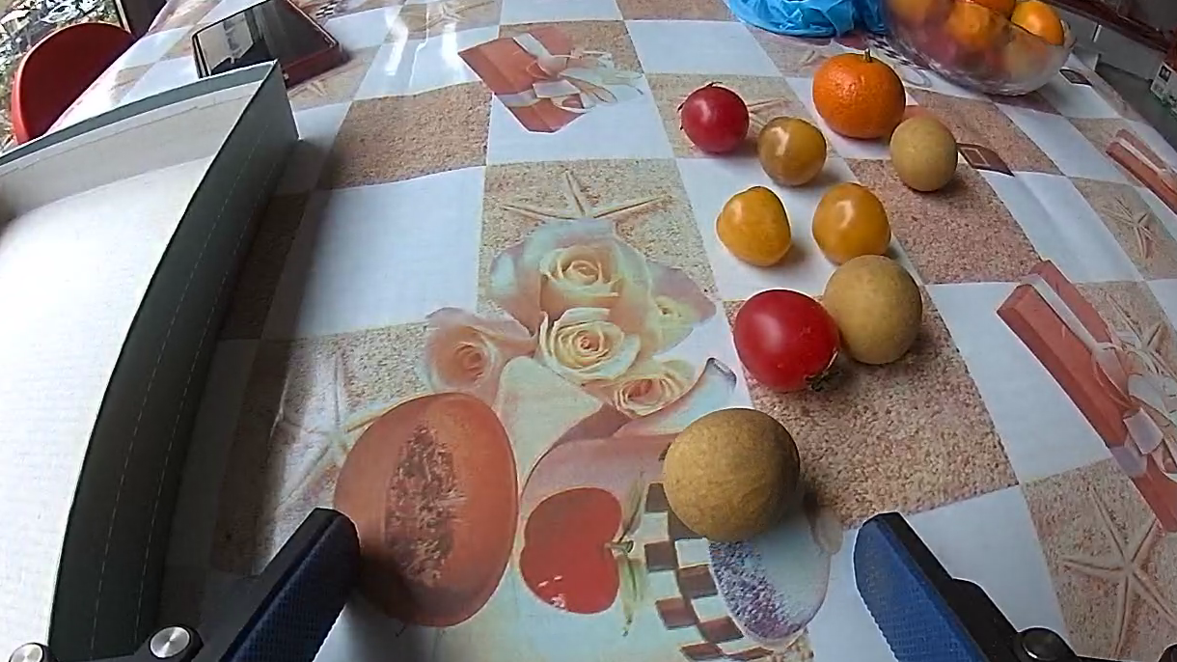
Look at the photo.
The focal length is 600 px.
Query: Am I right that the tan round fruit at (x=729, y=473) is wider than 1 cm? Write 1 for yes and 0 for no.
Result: 1
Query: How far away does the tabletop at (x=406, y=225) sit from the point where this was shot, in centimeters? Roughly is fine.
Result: Around 17 cm
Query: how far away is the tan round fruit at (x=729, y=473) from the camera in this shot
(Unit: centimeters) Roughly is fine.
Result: Around 10 cm
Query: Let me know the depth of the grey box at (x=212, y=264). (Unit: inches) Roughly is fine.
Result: Around 6 in
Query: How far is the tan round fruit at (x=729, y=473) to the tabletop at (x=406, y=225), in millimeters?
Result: Around 123 mm
